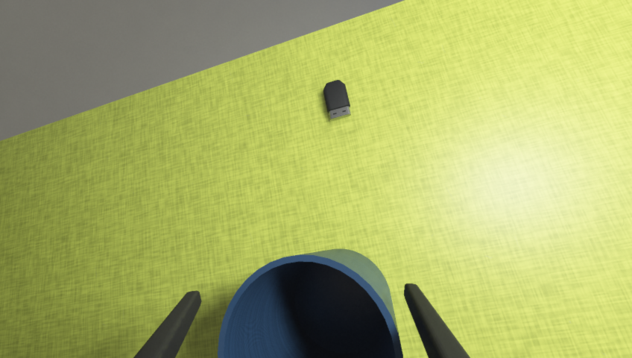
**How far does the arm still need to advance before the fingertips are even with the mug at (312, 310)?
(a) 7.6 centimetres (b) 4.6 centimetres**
(a) 7.6 centimetres

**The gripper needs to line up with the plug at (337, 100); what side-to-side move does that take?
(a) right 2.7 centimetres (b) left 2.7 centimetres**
(a) right 2.7 centimetres

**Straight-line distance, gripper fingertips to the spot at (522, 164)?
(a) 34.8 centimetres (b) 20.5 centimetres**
(b) 20.5 centimetres

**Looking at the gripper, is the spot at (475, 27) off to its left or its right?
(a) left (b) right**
(b) right

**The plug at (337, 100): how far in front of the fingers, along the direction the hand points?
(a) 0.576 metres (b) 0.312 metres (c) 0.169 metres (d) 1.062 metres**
(c) 0.169 metres

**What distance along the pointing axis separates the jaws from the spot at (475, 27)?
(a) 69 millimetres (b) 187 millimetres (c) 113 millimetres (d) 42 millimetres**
(b) 187 millimetres

